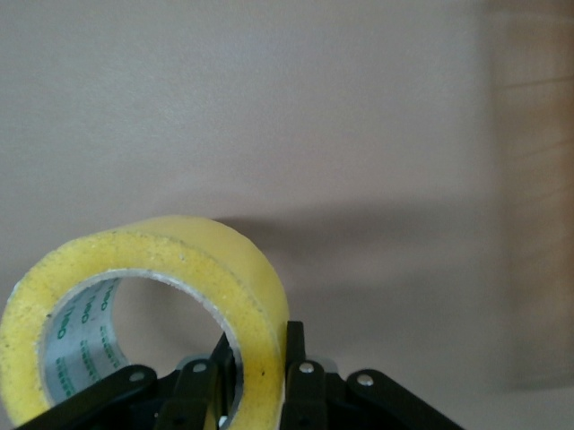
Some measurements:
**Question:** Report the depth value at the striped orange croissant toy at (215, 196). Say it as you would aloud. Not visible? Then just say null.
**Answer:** null

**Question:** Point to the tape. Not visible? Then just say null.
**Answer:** (134, 296)

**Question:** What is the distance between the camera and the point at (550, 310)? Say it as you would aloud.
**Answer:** Two hundred fifty-one millimetres

